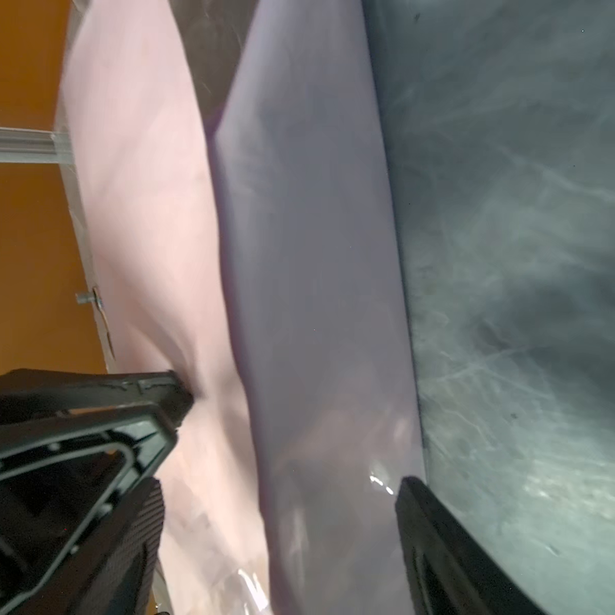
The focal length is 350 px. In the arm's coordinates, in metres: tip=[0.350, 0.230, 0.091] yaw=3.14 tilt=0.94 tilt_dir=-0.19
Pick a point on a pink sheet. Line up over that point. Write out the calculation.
Pink sheet: pixel (133, 116)
Where the gripper would land: (288, 484)
Error right in the image ≈ -0.060 m
Error up in the image ≈ 0.094 m
Image right, in the arm's axes = (cos(yaw), sin(yaw)) = (cos(3.14), sin(3.14)) = (-1.000, 0.002)
Image up, in the arm's axes = (-sin(yaw), cos(yaw)) = (-0.002, -1.000)
Move = error right × image right + error up × image up = -0.060 × (-1.000, 0.002) + 0.094 × (-0.002, -1.000) = (0.060, -0.094) m
New position = tip + move = (0.350, 0.230) + (0.060, -0.094) = (0.410, 0.136) m
Length of the move = √(0.060² + (-0.094)²) = 0.112 m
Lined up to begin with (within 0.02 m)? 0.112 ≥ 0.02, so no
